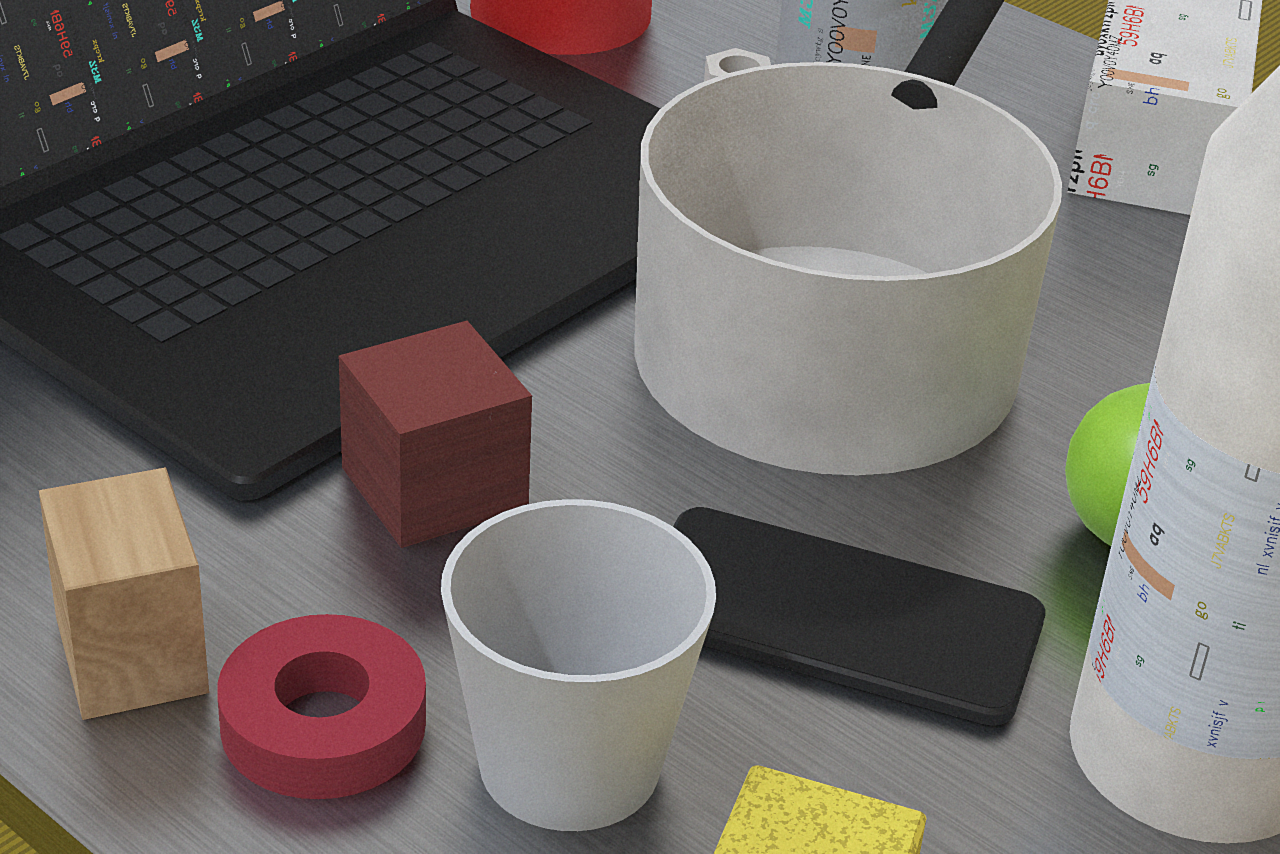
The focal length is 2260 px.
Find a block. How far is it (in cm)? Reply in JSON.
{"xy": [125, 592], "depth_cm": 74.4}
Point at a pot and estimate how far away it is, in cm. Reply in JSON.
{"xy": [848, 210], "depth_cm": 101.5}
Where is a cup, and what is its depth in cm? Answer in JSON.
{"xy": [575, 621], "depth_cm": 77.2}
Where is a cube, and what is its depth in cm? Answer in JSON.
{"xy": [435, 432], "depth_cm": 82.7}
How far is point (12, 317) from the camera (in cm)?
93.5
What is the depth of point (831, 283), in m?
0.844
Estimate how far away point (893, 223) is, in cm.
101.2
